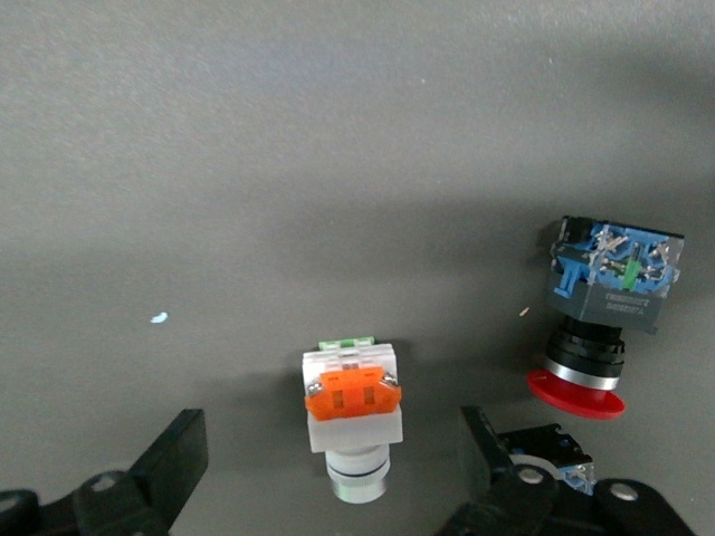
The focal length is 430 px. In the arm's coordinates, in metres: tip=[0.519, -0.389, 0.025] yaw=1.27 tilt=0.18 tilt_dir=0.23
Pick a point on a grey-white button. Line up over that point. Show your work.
Grey-white button: at (352, 419)
Spot straight below the gripper: (333, 431)
Gap right in the image ≈ 0.007 m
Gap up in the image ≈ 0.004 m
Image right, in the arm's axes = (cos(yaw), sin(yaw)) = (cos(1.27), sin(1.27)) = (0.296, 0.955)
Image up, in the arm's axes = (-sin(yaw), cos(yaw)) = (-0.955, 0.296)
Move = gap right × image right + gap up × image up = 0.007 × (0.296, 0.955) + 0.004 × (-0.955, 0.296) = (-0.002, 0.008) m
Goal = tip + move = (0.519, -0.389) + (-0.002, 0.008) = (0.517, -0.381) m
Length of the move = √((-0.002)² + 0.008²) = 0.008 m
Lined up before the move (within 0.02 m)? 0.008 < 0.02, so yes
